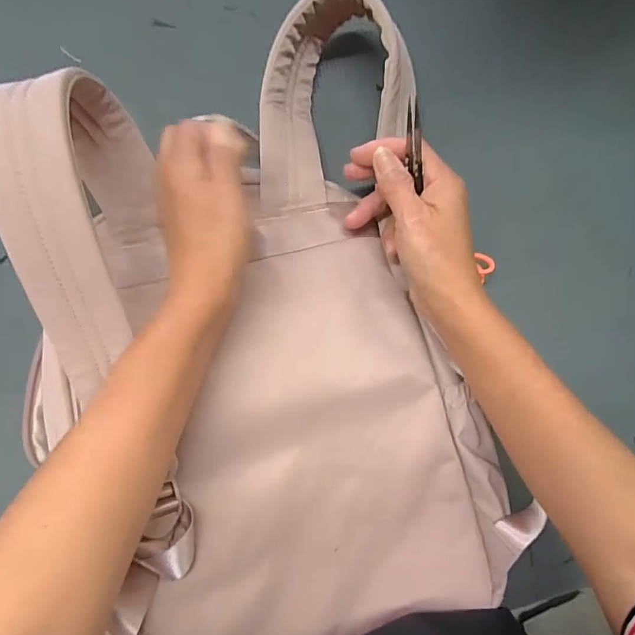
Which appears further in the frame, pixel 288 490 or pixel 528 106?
pixel 528 106

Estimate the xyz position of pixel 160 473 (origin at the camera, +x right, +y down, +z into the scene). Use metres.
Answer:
(-0.089, 0.090, 0.244)

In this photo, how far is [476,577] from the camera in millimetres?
298

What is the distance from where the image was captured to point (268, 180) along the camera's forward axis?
33.8cm

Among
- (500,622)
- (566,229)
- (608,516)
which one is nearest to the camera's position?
(608,516)

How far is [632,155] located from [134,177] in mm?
442

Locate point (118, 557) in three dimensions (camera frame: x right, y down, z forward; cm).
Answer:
(-10.3, 12.6, 21.8)

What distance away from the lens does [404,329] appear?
0.334 metres

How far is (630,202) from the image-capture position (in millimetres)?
448

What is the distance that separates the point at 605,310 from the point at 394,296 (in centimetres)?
27.5

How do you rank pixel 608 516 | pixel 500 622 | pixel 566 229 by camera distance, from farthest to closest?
pixel 566 229, pixel 500 622, pixel 608 516

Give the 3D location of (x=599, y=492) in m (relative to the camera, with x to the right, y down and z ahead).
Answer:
(0.164, 0.103, 0.244)

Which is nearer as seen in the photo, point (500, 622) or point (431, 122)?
point (500, 622)

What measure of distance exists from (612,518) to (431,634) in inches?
4.83

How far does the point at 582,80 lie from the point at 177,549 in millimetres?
538

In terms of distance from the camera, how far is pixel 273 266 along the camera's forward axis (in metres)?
0.325

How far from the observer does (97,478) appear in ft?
0.683

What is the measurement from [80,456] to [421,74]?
500mm

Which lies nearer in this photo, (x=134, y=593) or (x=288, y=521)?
(x=134, y=593)

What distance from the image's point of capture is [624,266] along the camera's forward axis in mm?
453

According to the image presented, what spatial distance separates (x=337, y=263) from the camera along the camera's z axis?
0.335 m

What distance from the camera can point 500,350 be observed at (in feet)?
0.904

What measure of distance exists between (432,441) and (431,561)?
0.289 ft
